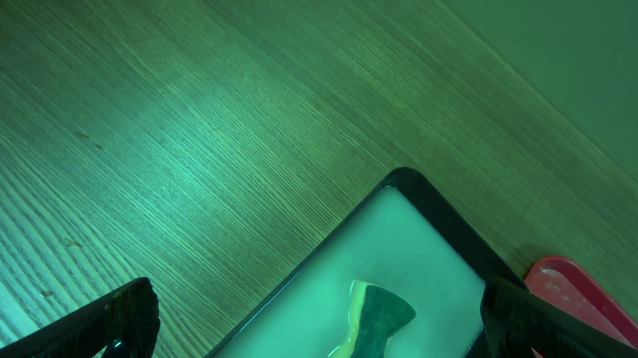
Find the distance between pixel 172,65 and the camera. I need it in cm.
32.8 cm

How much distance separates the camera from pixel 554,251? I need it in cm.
38.0 cm

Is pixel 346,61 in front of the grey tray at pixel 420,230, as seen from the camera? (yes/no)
no

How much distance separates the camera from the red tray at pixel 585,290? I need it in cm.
36.2 cm

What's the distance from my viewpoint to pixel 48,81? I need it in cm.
29.3 cm

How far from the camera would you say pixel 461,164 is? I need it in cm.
38.5 cm

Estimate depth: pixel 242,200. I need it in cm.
30.4 cm

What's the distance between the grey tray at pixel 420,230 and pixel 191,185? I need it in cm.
23.0 cm

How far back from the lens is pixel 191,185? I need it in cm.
29.7 cm

